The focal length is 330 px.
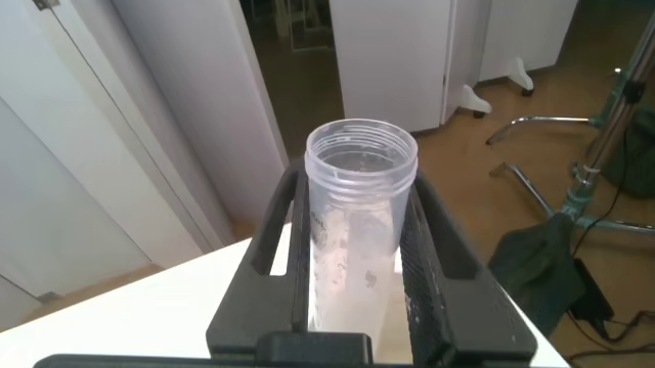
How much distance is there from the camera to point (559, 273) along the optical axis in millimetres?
740

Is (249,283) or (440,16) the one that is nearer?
(249,283)

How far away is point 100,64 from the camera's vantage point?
566 mm

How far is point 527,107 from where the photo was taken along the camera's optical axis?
1.43 meters

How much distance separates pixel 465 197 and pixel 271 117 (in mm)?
722

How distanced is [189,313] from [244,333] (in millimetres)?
220

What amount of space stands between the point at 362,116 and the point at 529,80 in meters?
0.81

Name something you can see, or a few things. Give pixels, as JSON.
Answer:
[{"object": "emptied clear test tube", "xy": [357, 204]}]

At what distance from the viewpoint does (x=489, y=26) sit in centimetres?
140.2

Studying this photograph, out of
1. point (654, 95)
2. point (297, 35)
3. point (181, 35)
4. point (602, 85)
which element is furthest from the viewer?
point (297, 35)

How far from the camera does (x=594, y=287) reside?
806 mm

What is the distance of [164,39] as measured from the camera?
728mm

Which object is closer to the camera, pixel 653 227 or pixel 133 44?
pixel 133 44

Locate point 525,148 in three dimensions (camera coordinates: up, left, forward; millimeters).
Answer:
(150, -768, 1263)

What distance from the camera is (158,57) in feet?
2.50

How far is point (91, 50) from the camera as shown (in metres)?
0.55

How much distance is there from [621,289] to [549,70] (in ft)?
3.80

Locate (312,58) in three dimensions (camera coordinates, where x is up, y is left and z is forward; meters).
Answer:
(0.837, 0.080, 2.148)
